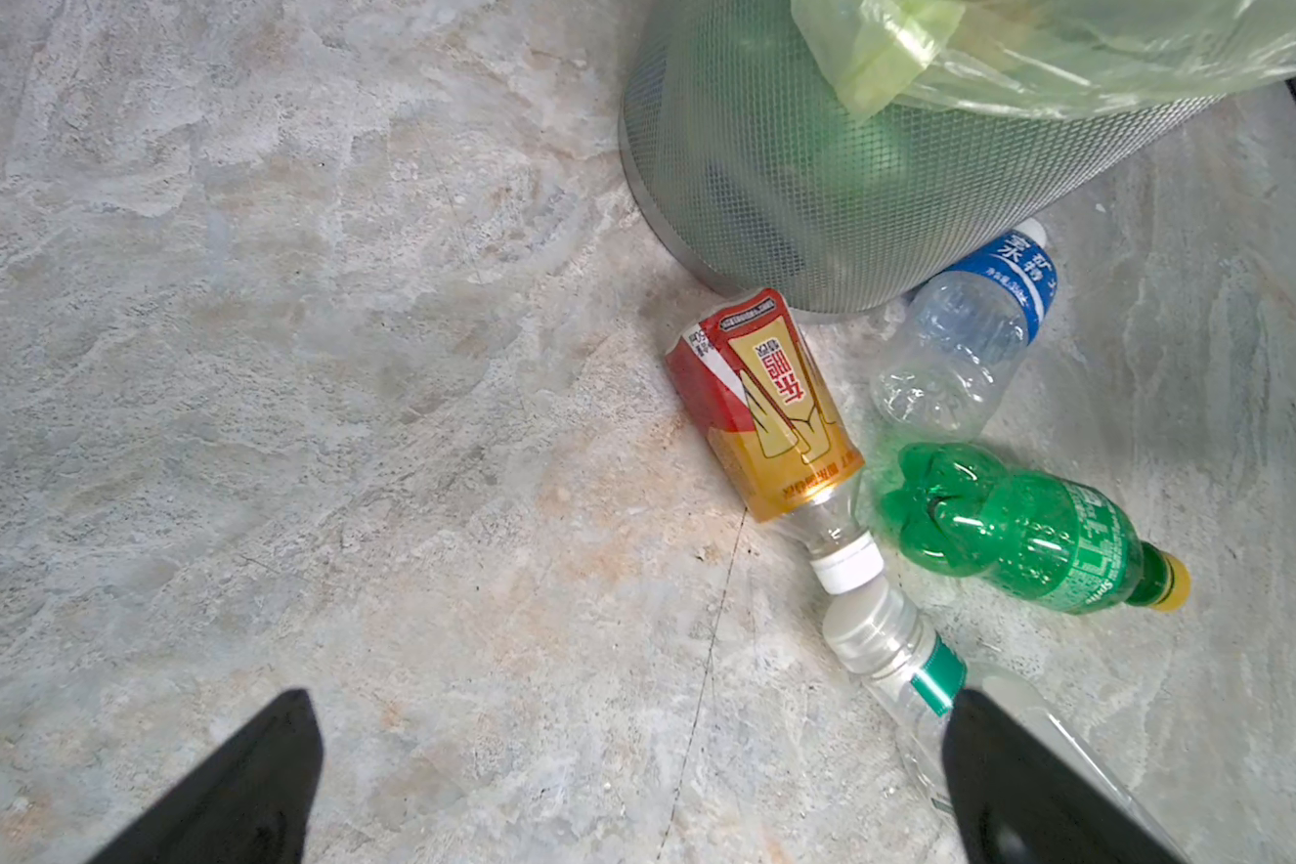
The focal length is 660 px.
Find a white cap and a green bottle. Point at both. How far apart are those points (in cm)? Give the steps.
White cap: at (843, 569), depth ≈ 29.4 cm
Green bottle: at (1019, 528), depth ≈ 30.9 cm
Offset across the image ≈ 8.9 cm
Depth offset = 30.9 − 29.4 = 1.5 cm
Straight-line distance = √(offset across the image² + depth offset²) = √(8.9² + 1.5²) = 9.0 cm
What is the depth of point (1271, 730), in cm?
37.6
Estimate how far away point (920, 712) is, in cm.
27.8
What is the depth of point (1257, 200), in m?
0.567
